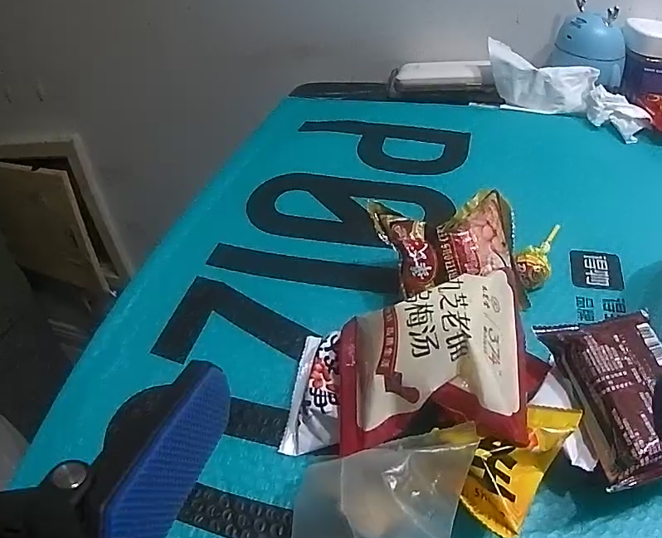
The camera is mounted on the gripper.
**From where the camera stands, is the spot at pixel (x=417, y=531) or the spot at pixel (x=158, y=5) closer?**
The spot at pixel (x=417, y=531)

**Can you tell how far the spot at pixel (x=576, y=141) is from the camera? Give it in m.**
0.449 m

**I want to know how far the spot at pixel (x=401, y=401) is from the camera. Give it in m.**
0.220 m

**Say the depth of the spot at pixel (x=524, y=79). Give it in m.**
0.486 m

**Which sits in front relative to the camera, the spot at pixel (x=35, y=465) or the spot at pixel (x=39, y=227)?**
The spot at pixel (x=35, y=465)

